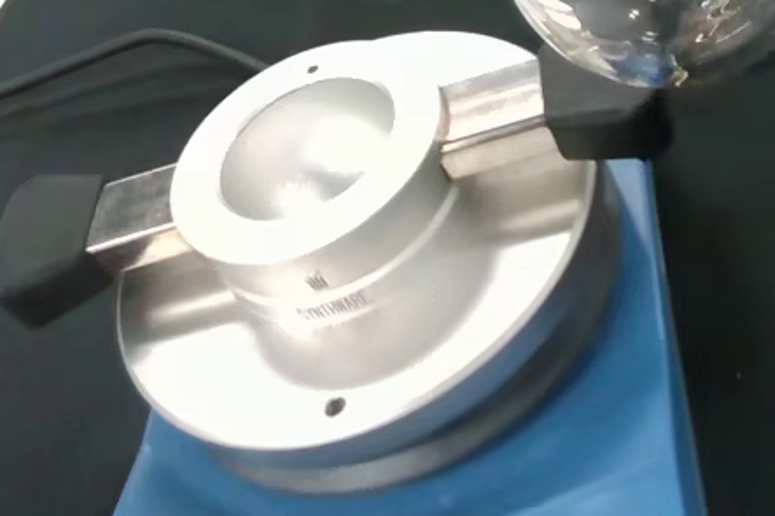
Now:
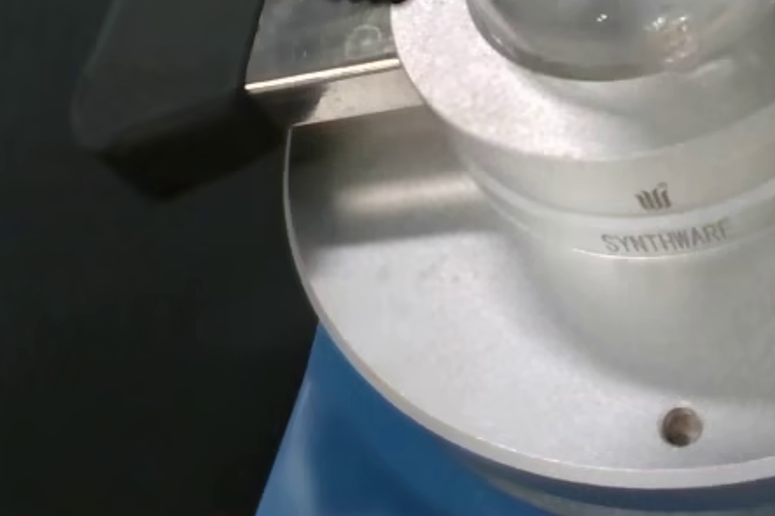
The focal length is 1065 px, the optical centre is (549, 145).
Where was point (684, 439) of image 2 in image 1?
[336, 412]
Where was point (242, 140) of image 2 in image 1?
[86, 283]
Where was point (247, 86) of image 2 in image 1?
[87, 248]
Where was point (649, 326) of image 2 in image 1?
[325, 358]
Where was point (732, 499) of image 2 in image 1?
[370, 447]
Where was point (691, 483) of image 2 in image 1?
[339, 435]
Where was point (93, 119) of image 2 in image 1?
out of view
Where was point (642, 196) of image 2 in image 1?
[309, 281]
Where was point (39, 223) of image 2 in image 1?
out of view
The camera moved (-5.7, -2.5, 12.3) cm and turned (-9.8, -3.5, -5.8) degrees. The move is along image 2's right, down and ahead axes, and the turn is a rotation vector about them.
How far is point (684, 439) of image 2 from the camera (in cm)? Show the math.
Same point in image 1: (336, 412)
Lens distortion: small
Corrected for the turn = (336, 412) rotated by (9.8, 3.5, 5.8) degrees = (392, 204)
Disparity in x = 392 - 684 = -292 px
Pixels from centre = 392 - 549 = -157 px
Depth = (focal length * move right - pixels from centre * move ahead) / disparity = (1065 * (-5.7) - (-157) * 12.3) / (-292) = (-6070.5 - (-1931.1)) / (-292) = -4139.4 / (-292) = 14.2 cm
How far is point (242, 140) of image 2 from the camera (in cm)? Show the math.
Same point in image 1: (86, 283)
Lens distortion: small
Corrected for the turn = (86, 283) rotated by (9.8, 3.5, 5.8) degrees = (161, 56)
Disparity in y = 56 - 140 = -84 px
Pixels from centre = 56 - 145 = -89 px
Depth = (focal length * move down - pixels from centre * move ahead) / disparity = (1065 * (-2.5) - (-89) * 12.3) / (-84) = (-2662.5 - (-1094.7)) / (-84) = -1567.8 / (-84) = 18.7 cm
